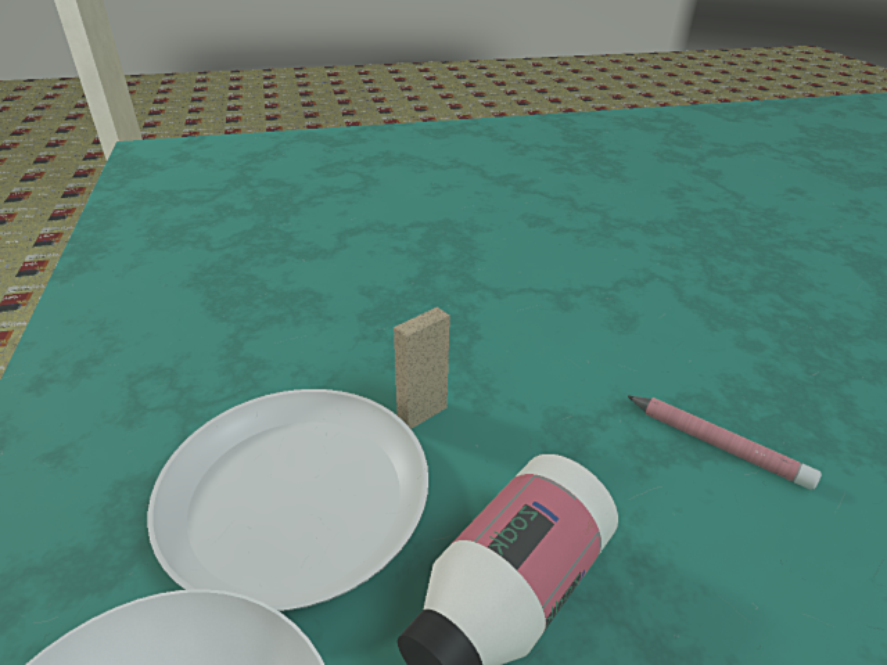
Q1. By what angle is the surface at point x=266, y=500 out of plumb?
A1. 90°

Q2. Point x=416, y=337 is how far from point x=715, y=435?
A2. 6.8 in

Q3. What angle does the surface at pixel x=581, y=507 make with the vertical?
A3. 59°

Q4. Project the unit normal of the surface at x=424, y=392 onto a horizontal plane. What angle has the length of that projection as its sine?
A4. 90°

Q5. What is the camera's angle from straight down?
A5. 53°

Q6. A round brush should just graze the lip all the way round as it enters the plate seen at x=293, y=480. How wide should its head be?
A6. 5.0 in

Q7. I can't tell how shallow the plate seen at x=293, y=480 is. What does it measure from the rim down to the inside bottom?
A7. 0.5 in

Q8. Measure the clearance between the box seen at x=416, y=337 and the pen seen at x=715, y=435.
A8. 4.2 in

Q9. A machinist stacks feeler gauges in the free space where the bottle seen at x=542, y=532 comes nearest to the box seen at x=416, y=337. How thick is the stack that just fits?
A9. 2.9 in

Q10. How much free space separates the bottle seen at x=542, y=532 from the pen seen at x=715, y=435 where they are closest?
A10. 3.8 in

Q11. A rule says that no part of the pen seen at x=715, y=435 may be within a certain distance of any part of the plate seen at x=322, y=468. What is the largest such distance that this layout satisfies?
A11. 5.2 in

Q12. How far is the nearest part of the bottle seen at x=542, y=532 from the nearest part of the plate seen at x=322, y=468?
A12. 0.9 in

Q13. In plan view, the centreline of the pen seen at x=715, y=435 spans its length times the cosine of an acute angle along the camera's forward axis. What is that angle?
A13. 54°

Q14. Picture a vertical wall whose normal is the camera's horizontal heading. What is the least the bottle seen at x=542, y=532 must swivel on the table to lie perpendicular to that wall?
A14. 39°

